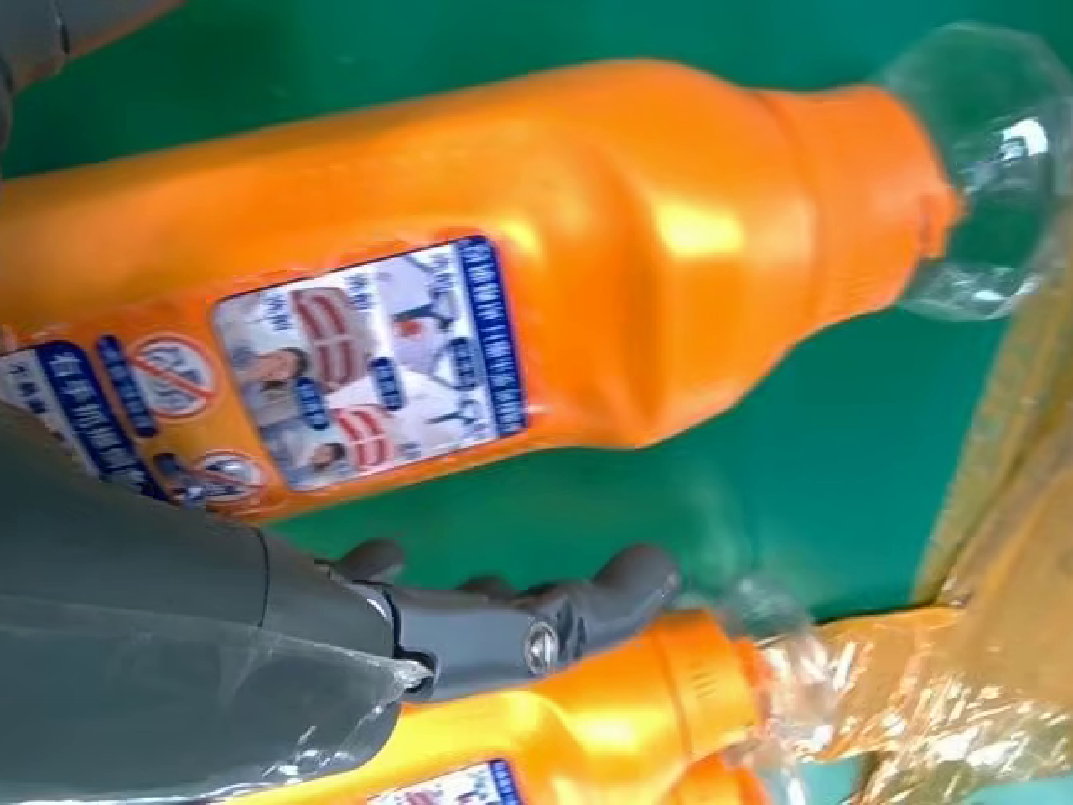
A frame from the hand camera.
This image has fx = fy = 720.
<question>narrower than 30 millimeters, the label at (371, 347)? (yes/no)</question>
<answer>No</answer>
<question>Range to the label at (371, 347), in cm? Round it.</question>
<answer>Somewhere near 16 centimeters.</answer>
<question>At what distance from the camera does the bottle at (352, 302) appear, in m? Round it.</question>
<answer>About 0.15 meters.</answer>
